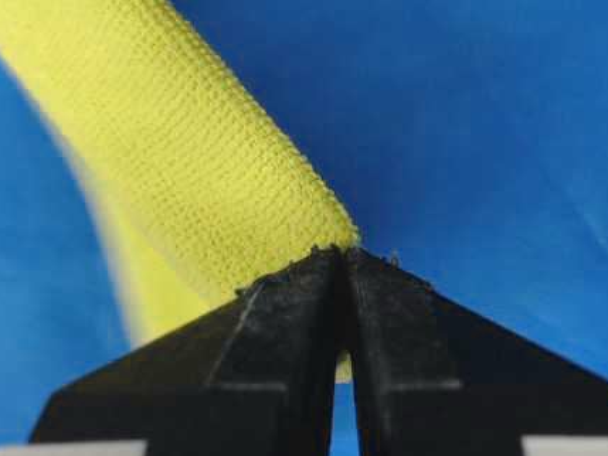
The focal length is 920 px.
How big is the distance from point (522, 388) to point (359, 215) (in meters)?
0.210

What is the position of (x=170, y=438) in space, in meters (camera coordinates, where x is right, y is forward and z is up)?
(-0.011, 0.079, -0.018)

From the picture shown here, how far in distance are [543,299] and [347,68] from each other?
9.9 cm

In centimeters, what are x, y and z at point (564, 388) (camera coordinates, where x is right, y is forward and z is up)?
(2.5, 8.7, -1.5)

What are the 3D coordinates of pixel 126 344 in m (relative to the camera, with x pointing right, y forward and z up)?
(-0.055, 0.290, -0.036)

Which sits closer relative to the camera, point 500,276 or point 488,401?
point 488,401

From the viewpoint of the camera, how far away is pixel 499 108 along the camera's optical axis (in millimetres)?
300

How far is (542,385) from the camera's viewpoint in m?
0.088

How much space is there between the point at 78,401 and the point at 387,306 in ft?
0.150

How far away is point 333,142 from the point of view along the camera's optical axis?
30.1cm

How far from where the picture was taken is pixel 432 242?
0.293 meters

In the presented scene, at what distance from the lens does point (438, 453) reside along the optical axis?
79mm

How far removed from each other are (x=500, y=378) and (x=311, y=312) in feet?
0.098

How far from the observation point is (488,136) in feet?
0.979

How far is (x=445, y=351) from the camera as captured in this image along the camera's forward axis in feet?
0.324

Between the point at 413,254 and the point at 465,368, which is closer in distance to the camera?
the point at 465,368

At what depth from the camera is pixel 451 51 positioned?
30.4 centimetres

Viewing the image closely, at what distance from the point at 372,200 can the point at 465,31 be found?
6.5 centimetres

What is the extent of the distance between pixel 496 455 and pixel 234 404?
0.024 m

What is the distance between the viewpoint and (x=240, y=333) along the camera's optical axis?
0.105m

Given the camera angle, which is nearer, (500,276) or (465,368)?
(465,368)
